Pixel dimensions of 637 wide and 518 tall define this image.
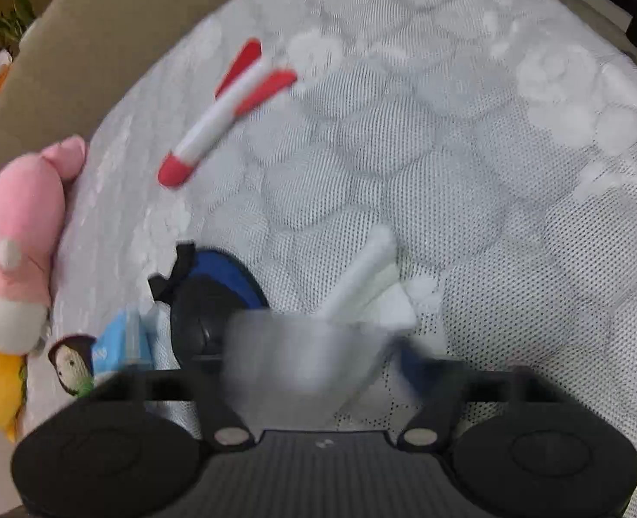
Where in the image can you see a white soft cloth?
(368,278)

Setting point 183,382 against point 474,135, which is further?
point 474,135

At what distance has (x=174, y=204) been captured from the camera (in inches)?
12.05

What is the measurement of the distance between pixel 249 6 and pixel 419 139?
1.502 feet

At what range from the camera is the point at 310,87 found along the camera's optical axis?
26.1 centimetres

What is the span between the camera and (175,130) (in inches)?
14.32

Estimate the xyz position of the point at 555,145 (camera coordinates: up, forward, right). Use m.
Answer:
(0.072, 0.150, 0.145)

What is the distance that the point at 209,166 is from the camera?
29.6 cm

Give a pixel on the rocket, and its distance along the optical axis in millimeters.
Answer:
[222, 119], 282 millimeters

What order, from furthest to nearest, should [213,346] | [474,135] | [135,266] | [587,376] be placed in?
[135,266] → [213,346] → [474,135] → [587,376]

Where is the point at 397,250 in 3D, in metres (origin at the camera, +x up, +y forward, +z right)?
(0.005, 0.184, 0.046)

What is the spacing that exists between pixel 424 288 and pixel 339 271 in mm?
54

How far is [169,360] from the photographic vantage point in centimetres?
24.9

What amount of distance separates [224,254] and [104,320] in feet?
0.726

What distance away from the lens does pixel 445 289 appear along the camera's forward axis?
16.5 cm

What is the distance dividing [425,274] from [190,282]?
0.552 ft

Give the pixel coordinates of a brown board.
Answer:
(87, 54)

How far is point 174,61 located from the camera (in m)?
0.475

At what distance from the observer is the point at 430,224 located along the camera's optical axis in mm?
179

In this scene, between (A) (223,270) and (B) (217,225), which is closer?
(A) (223,270)
